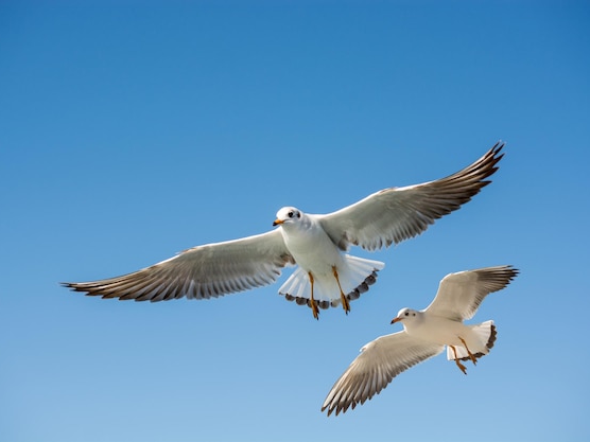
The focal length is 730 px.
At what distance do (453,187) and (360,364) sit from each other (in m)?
2.93

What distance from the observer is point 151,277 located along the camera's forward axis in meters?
8.87

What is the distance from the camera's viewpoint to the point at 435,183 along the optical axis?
8.09 meters

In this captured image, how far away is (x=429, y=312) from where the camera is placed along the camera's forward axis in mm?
9088

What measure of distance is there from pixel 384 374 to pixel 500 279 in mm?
2075

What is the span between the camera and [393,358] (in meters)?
9.78

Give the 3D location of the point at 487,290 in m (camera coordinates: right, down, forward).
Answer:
(2.38, 0.86, 8.97)

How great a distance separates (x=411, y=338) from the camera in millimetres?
9501

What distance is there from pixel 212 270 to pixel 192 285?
1.03 ft

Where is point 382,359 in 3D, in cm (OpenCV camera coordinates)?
(118, 187, 976)

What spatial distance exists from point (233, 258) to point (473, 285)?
9.71 ft

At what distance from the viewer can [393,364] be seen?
32.1 ft

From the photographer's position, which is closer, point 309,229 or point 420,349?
point 309,229

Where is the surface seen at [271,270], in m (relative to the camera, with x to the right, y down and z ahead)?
(-0.30, 0.64, 9.27)

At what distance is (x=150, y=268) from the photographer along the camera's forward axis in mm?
8779

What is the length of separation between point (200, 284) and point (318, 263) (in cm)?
160

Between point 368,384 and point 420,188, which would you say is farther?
point 368,384

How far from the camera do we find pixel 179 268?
8.91 m

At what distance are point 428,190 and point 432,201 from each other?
0.60 feet

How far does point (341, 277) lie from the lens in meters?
8.83
